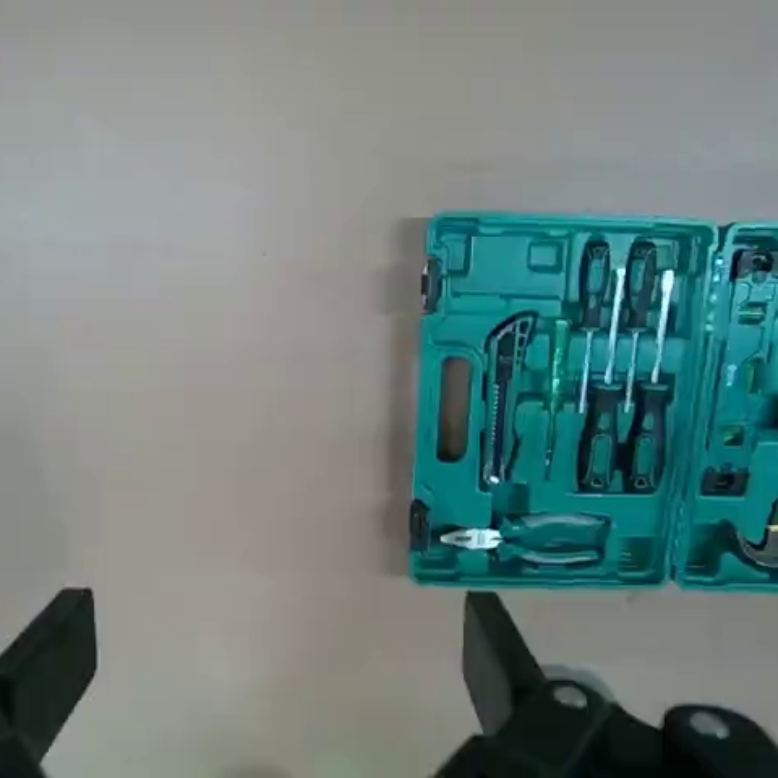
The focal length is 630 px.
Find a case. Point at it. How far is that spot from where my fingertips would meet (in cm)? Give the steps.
Where the fingertips would meet: at (284, 602), depth ~ 15.6 cm
Case: at (694, 485), depth ~ 59.1 cm
Forward = object depth - fingertip depth = 59.1 - 15.6 = 43.5 cm
Right of the fingertips ~ 36.5 cm
Down from the fingertips ~ 3.2 cm
Distance = sqrt(forward**2 + right**2 + down**2) = sqrt(43.5**2 + 36.5**2 + 3.2**2) = 56.9 cm
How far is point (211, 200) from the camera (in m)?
0.577
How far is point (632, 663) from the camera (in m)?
0.667
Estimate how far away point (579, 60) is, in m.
0.551
